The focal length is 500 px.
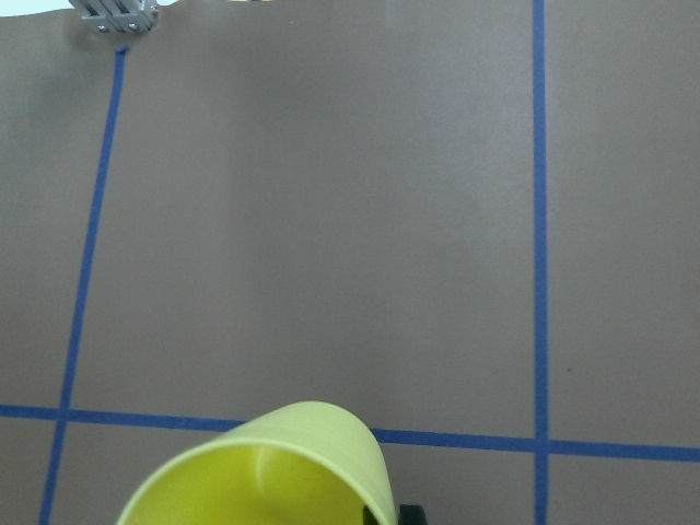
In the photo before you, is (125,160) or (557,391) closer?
(557,391)

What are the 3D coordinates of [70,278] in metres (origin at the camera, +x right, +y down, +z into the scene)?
(-0.255, 0.016, 0.459)

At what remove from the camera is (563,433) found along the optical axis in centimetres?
37.9

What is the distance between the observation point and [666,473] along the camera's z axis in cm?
36.5

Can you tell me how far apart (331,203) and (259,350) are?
14.0 centimetres

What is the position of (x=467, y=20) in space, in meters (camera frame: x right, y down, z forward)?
(0.109, -0.223, 0.468)

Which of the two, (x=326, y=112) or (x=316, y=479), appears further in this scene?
(x=326, y=112)

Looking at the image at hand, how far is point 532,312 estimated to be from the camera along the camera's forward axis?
0.40 metres

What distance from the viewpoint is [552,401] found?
15.17 inches

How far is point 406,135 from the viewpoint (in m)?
0.45

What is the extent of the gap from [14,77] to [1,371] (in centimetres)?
30.0

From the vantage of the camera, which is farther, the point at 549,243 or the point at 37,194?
the point at 37,194

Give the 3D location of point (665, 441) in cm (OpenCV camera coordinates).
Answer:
(23.2, 13.3, 36.9)

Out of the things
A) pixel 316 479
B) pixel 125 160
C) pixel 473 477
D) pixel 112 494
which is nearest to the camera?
pixel 316 479

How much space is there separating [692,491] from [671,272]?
0.16 meters

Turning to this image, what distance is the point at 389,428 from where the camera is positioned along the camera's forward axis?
0.40m

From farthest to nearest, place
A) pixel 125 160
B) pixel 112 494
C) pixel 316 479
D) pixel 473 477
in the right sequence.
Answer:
pixel 125 160
pixel 112 494
pixel 473 477
pixel 316 479

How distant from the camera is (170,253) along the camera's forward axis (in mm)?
453

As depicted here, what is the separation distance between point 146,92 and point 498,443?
450mm

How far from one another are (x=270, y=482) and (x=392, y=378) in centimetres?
22.6

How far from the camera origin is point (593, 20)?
452 millimetres

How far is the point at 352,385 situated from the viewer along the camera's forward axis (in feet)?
1.33

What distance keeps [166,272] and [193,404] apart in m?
0.12
